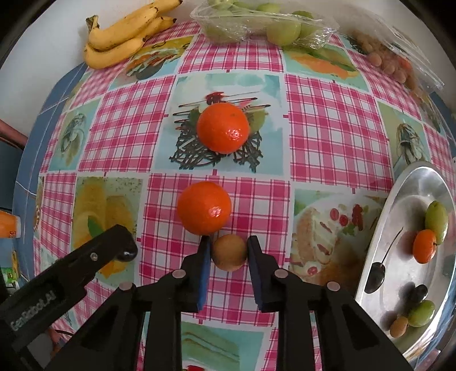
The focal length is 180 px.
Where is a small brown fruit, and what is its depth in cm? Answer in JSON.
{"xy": [229, 252], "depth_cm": 10.8}
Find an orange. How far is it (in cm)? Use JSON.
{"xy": [204, 207], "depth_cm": 10.5}
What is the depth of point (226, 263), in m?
0.11
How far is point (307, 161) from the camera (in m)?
0.13
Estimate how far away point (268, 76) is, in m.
0.15
